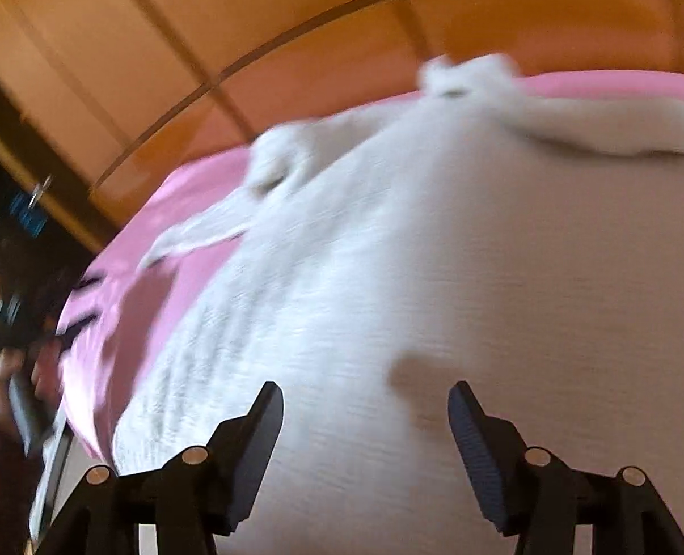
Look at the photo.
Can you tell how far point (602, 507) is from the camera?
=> Looks like 50 mm.
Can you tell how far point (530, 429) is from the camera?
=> Looks like 119 mm.
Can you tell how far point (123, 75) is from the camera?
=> Looks like 520 mm.
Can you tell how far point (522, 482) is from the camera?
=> Looks like 65 mm.
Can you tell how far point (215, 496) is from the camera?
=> Looks like 62 mm.
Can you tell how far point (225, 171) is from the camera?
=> Looks like 525 mm.
